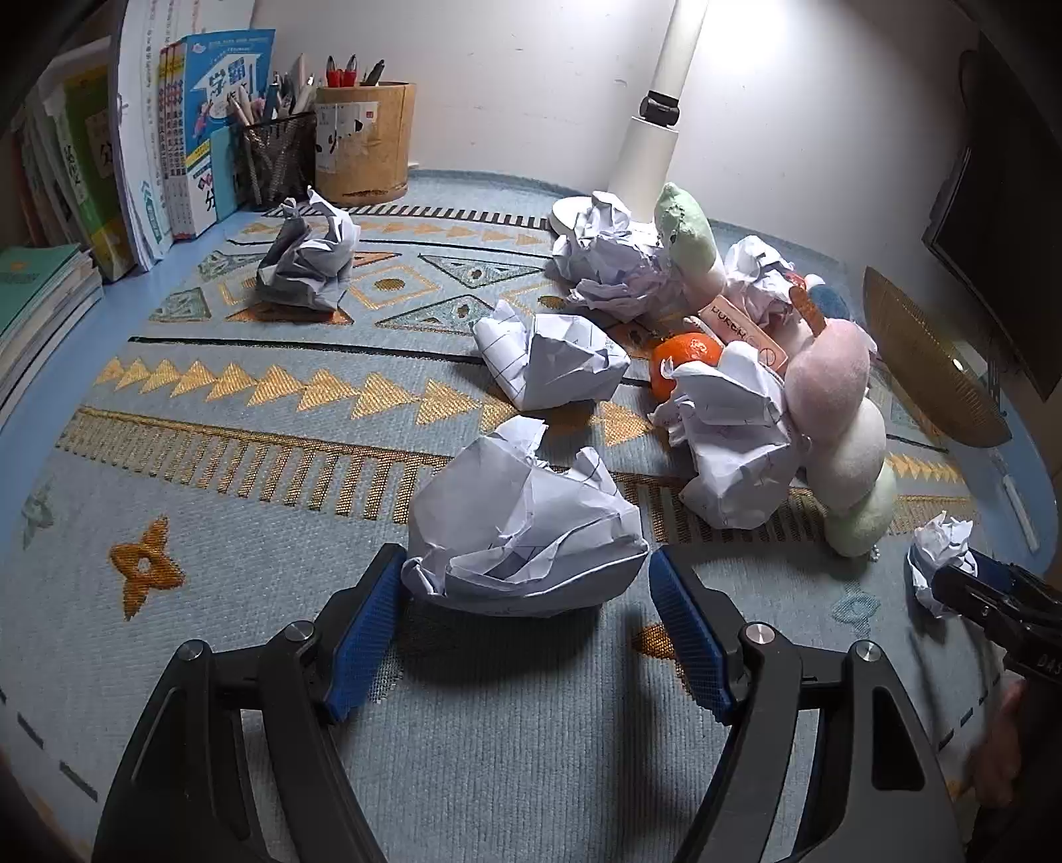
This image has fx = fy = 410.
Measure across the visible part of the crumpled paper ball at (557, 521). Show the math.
Physical size ≈ 5.9 cm
Endpoints: (409, 506), (642, 531)
Size in the image = √((642 − 409)² + (531 − 506)²) = 234 px
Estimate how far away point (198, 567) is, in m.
0.10
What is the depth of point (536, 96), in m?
0.30
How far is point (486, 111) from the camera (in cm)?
31.1
